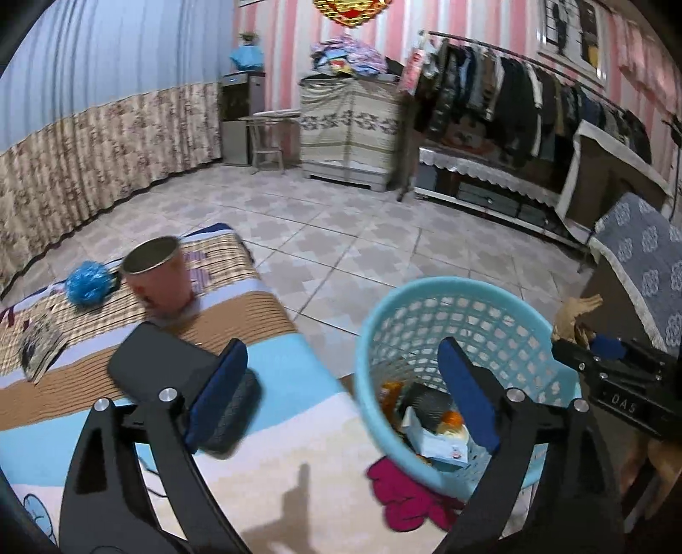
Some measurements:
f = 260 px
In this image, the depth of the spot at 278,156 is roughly 229 cm.
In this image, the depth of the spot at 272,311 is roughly 27 cm.
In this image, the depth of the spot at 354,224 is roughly 149 cm.
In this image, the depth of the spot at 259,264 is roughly 113 cm.
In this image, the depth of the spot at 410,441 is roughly 29 cm.
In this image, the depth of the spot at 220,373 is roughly 8 cm.
